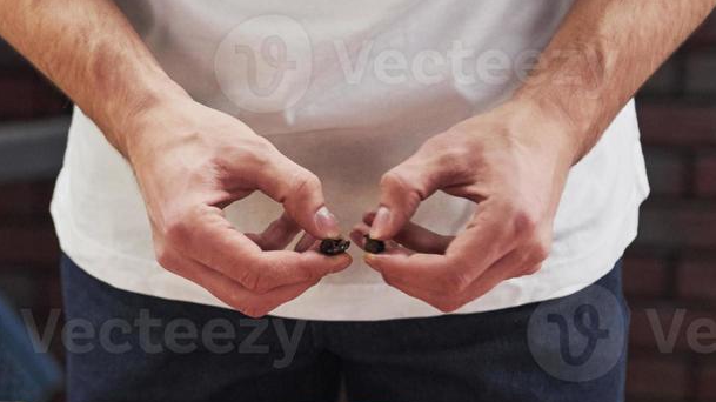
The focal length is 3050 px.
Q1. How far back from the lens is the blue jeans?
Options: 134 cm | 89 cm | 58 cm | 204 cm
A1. 204 cm

